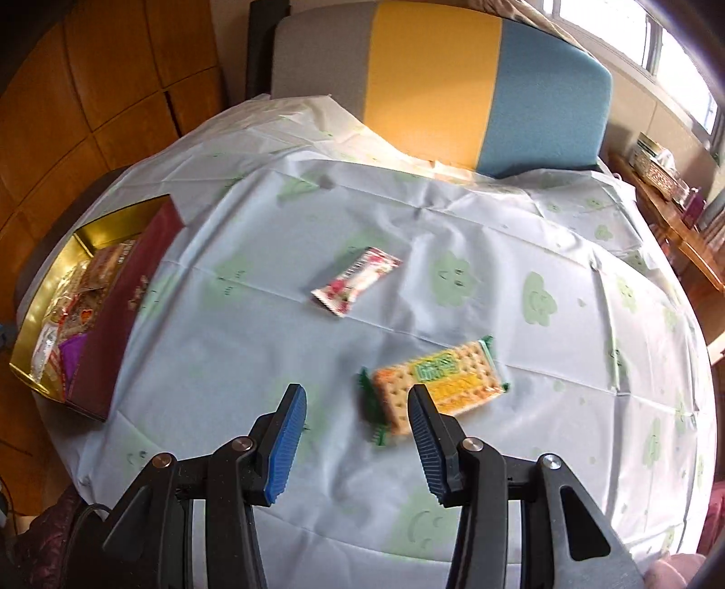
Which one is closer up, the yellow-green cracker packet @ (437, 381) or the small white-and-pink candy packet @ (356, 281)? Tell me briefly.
Going with the yellow-green cracker packet.
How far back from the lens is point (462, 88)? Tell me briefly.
About 54.5 cm from the camera.
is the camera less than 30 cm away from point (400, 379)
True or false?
True.
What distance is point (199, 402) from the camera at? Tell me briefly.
Point (199, 402) sits about 19.0 cm away.
